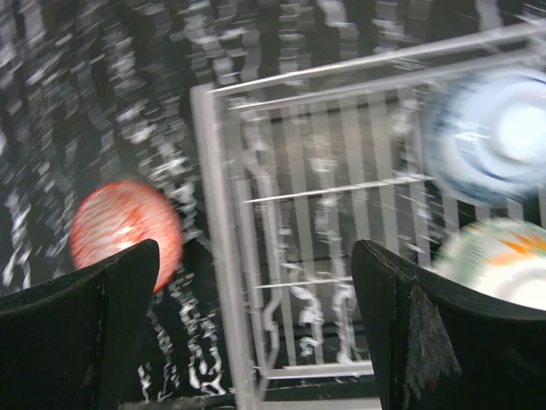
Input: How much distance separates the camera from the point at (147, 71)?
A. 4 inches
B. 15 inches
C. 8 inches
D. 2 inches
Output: B. 15 inches
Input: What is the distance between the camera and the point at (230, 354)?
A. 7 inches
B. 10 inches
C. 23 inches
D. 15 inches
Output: D. 15 inches
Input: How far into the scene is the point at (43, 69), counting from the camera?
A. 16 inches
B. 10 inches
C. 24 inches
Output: A. 16 inches
